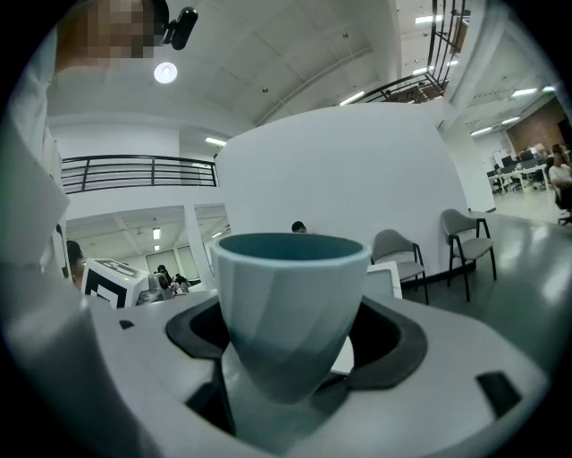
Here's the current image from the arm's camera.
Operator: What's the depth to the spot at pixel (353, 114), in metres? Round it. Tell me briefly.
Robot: From where the picture was taken, the spot at pixel (353, 114) is about 1.3 m away.
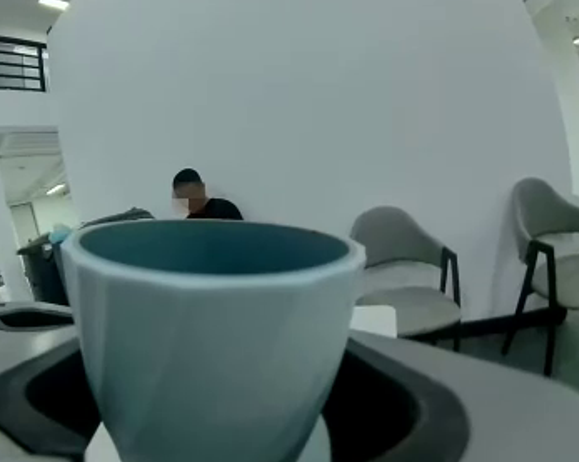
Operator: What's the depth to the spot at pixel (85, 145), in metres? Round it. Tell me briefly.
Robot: From where the picture was taken, the spot at pixel (85, 145) is about 1.8 m away.
